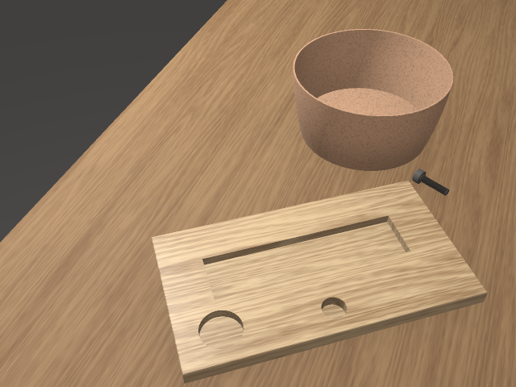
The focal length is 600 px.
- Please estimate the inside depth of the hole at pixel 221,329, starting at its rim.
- Roughly 0.3 in
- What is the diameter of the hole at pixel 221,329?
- Roughly 1.1 in
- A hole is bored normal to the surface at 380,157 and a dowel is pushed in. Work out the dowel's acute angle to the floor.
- Roughly 11°
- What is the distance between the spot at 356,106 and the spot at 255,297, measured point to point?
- Roughly 9.3 in
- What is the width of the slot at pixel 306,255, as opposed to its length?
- Roughly 1.4 in
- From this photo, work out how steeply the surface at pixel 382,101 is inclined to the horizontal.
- Roughly 0°
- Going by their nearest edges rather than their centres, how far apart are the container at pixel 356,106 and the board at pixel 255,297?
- Roughly 0.9 in
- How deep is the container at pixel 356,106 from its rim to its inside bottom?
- Roughly 2.3 in
